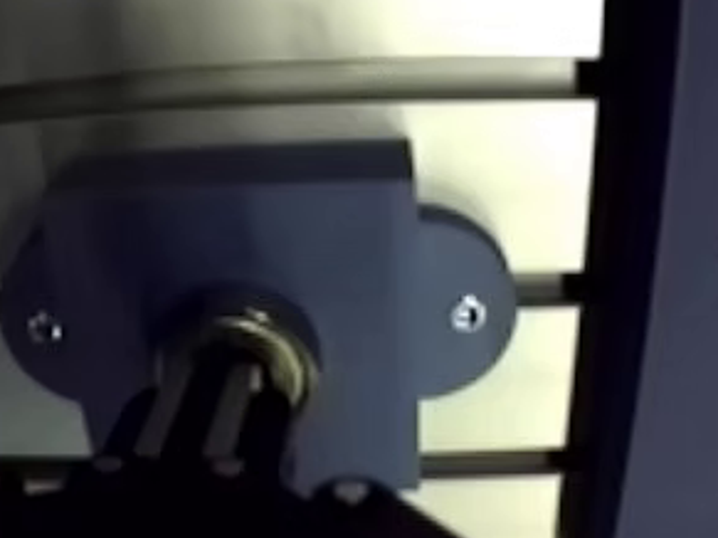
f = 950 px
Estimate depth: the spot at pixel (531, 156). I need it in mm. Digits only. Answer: 201
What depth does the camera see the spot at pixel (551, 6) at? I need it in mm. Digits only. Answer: 186
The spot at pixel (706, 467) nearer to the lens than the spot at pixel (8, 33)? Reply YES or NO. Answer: NO
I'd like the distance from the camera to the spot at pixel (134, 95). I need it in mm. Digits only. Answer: 202
